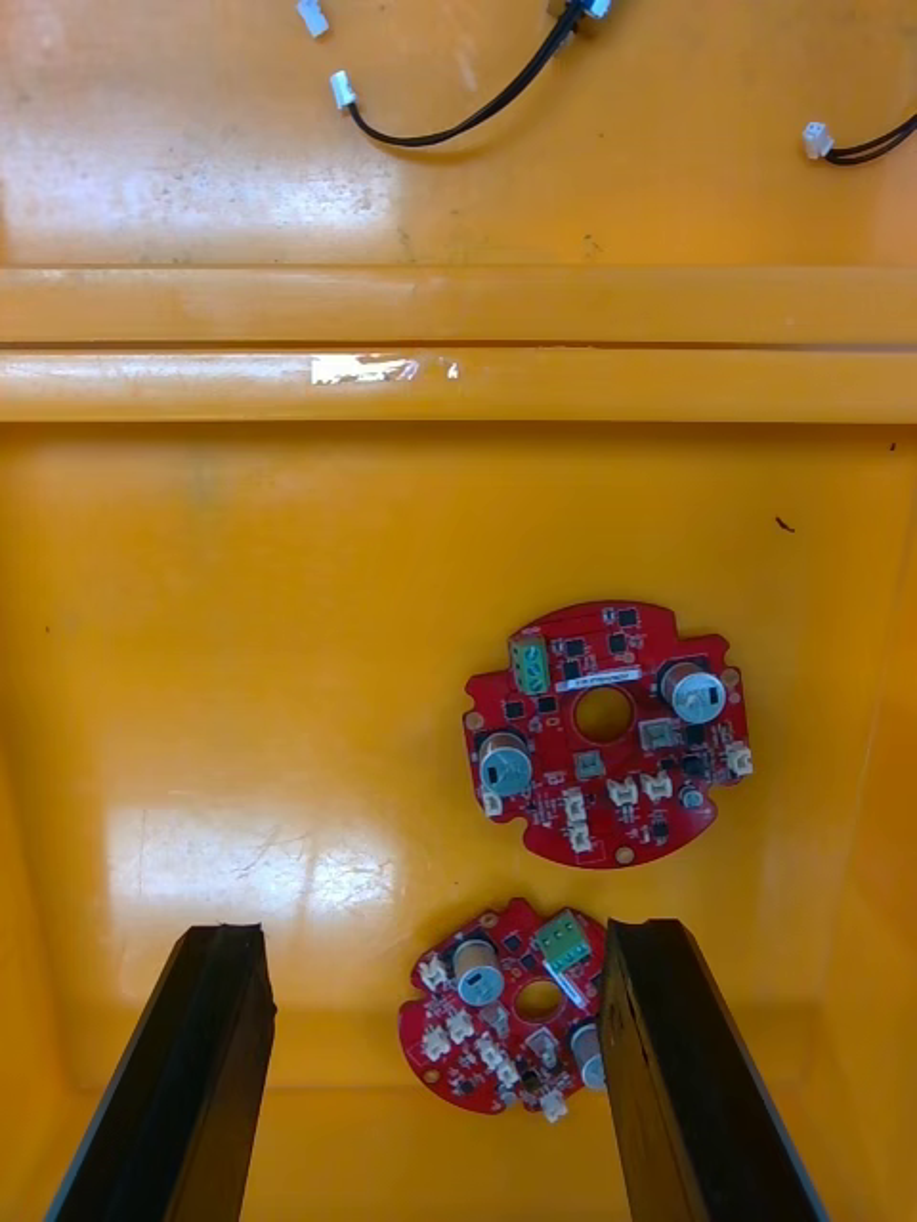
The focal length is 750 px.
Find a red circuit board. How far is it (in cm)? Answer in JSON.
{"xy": [568, 804], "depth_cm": 24.8}
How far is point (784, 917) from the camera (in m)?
0.280
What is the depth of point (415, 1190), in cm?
27.4
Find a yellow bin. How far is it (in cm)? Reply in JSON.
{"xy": [268, 451], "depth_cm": 22.9}
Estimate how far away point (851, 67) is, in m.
0.198
